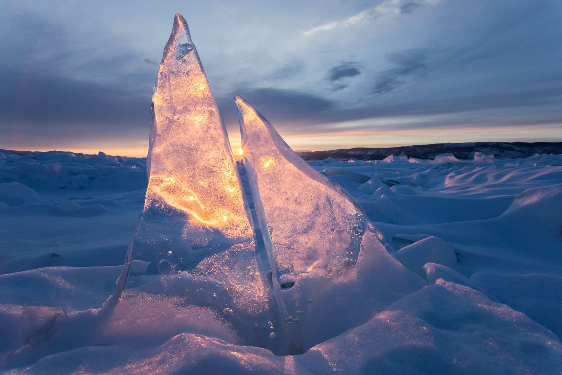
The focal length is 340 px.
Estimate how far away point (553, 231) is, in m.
1.069
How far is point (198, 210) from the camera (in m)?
0.732
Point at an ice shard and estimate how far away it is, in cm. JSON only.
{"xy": [197, 205], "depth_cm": 73.3}
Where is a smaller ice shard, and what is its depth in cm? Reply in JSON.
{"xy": [305, 235], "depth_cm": 73.4}
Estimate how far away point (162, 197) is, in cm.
72.1
